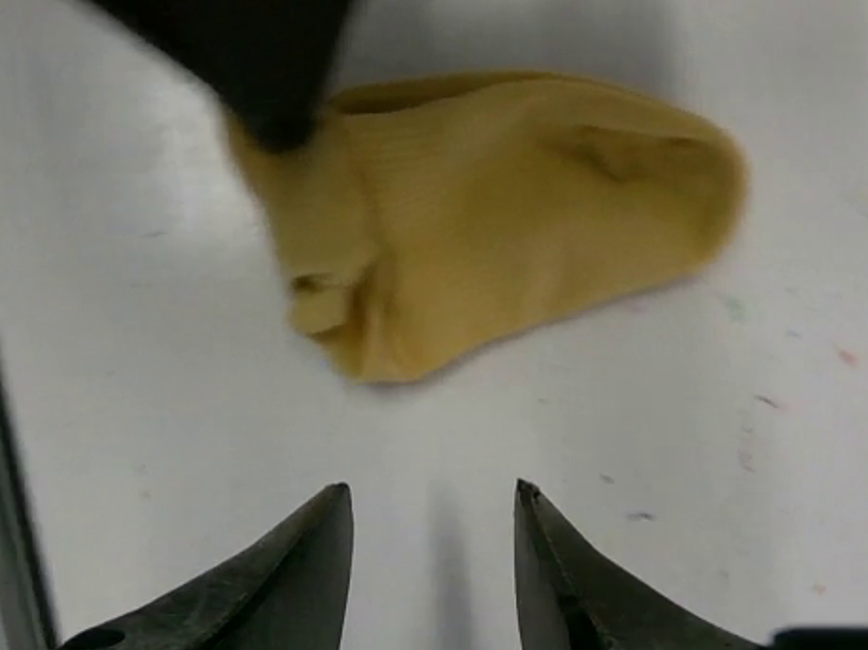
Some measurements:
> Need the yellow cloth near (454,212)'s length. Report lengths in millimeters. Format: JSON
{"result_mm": 116}
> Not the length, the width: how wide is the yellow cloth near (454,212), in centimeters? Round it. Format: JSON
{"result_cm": 7}
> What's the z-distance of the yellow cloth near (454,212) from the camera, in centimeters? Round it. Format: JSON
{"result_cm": 20}
